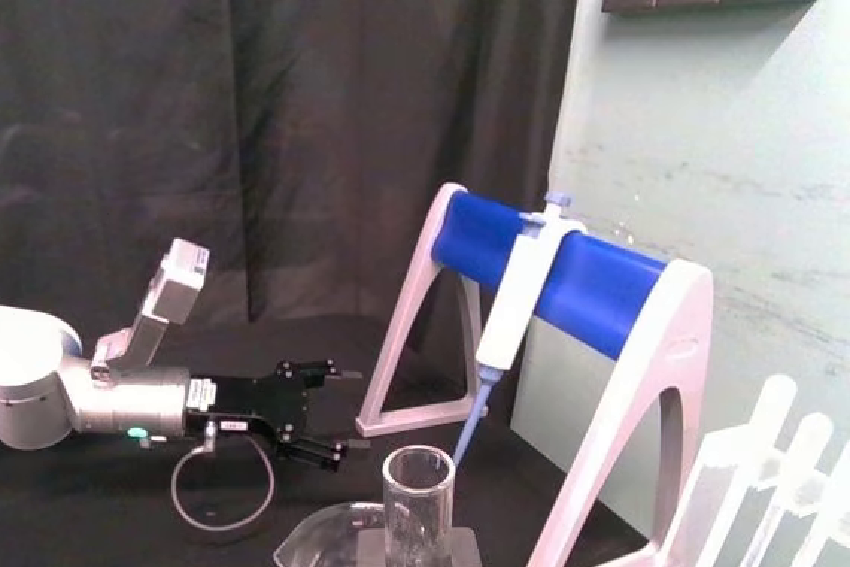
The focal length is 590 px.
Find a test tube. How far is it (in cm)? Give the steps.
Position in the image: (418, 470)
Endpoints: (385, 555), (451, 555)
Span in the image = 451 - 385 = 66 px
Actual span ≈ 1.6 cm
Depth = focal length * actual span / span in the image = 590 * 1.6 / 66 = 14.3 cm
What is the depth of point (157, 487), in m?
0.55
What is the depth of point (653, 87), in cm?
77.6
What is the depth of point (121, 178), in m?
0.76
